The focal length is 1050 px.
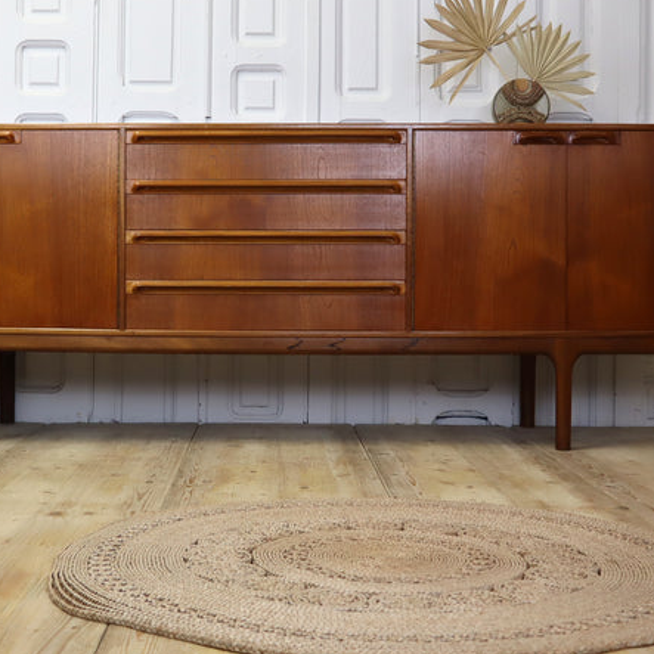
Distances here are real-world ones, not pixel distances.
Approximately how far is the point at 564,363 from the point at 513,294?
0.73 ft

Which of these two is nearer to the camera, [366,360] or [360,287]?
[360,287]

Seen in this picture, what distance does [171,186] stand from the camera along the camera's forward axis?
2616mm

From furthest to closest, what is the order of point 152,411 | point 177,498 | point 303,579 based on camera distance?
point 152,411 → point 177,498 → point 303,579

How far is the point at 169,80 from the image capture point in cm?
305

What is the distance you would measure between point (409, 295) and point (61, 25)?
1.34m

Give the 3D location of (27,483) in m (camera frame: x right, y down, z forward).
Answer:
(-0.63, 0.33, 2.19)

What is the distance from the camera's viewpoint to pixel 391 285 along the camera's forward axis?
8.64 feet

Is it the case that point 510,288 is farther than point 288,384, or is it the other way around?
point 288,384

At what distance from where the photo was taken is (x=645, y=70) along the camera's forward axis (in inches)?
122

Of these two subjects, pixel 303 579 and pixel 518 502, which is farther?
pixel 518 502

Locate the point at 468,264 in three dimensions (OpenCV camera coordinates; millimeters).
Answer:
(351, -154, 2639)

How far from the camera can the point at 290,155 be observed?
8.61 ft

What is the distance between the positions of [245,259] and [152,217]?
0.84 ft

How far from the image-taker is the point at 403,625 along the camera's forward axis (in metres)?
1.27

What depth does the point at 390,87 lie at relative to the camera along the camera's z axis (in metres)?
3.08

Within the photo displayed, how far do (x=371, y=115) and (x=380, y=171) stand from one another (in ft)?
1.64

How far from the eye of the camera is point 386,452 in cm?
265

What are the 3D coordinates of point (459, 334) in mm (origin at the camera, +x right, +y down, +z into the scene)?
(330, 18, 2643)

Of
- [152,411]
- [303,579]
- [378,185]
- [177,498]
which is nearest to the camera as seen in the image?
[303,579]

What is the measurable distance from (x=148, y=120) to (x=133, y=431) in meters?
0.91

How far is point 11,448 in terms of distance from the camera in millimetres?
2633

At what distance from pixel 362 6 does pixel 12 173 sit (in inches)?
45.3
